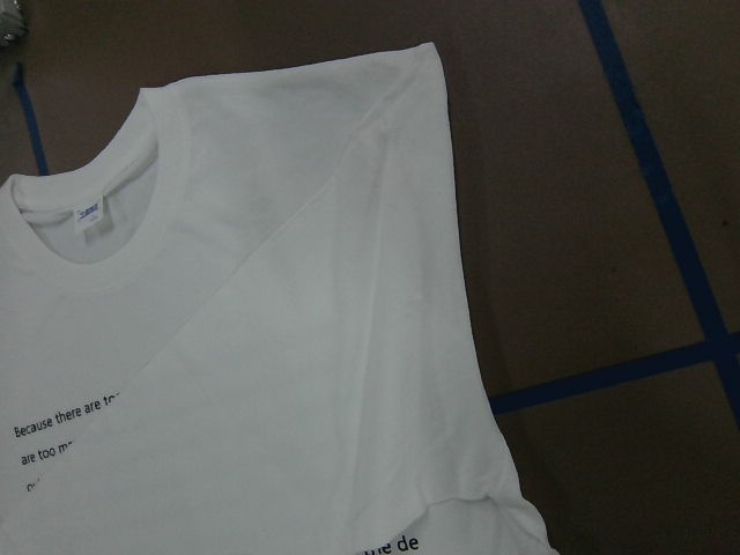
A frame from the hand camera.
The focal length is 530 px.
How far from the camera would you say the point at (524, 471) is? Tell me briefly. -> 0.294 m from the camera.
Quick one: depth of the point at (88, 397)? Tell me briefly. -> It's roughly 0.408 m from the lens.
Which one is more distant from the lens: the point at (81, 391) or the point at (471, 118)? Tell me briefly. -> That would be the point at (81, 391).
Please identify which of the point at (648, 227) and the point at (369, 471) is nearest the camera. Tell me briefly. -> The closer one is the point at (648, 227).
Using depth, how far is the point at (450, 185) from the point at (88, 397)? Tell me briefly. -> That's roughly 0.316 m.
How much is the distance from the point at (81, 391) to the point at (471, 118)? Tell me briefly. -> It comes to 0.348 m.
